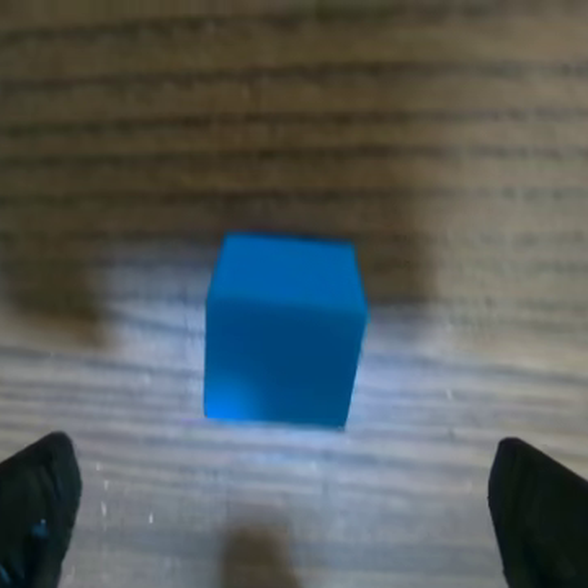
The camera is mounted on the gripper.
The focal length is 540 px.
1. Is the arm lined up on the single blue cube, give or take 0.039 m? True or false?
True.
